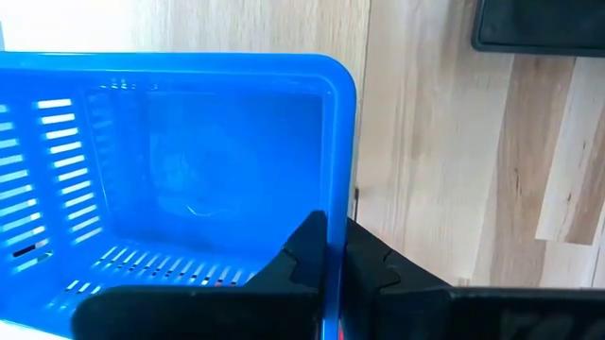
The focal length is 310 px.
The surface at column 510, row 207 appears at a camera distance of 27cm.
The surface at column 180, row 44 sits 30cm from the camera.
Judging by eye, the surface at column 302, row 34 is 28cm from the camera.
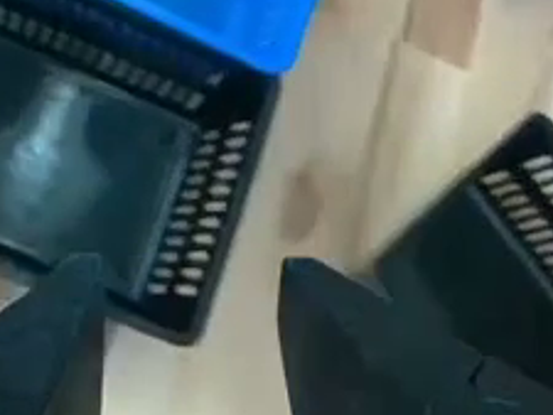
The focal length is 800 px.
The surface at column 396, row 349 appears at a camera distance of 8cm.
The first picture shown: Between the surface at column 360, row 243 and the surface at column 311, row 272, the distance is 2cm.
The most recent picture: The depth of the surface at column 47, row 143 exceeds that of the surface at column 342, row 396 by 24cm.
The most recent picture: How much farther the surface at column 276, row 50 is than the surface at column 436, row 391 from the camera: 25cm.
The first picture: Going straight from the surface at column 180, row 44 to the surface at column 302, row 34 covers 12cm.
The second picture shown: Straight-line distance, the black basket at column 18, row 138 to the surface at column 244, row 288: 12cm.
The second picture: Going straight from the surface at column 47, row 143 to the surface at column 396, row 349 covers 27cm.
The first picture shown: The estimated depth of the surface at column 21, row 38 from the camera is 33cm.
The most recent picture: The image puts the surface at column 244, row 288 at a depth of 36cm.
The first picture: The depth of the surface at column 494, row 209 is 28cm.
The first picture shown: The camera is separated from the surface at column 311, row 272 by 6cm.
